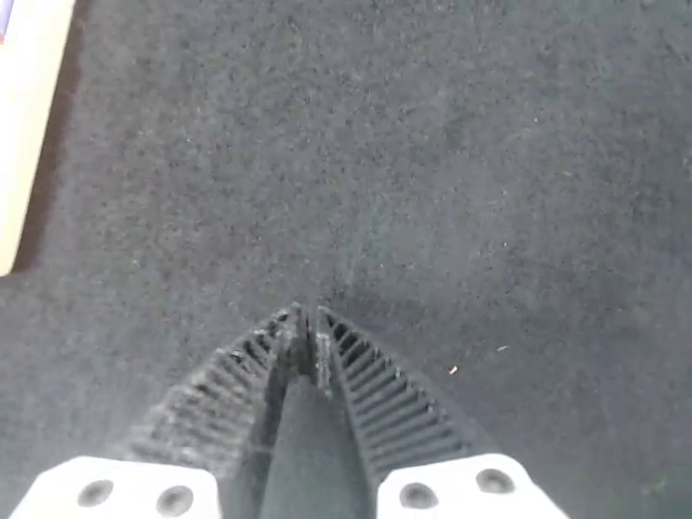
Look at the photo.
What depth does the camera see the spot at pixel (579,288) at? Around 5.7 inches
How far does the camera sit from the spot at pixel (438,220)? Around 5.7 inches
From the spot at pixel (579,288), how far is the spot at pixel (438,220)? Around 1.8 inches
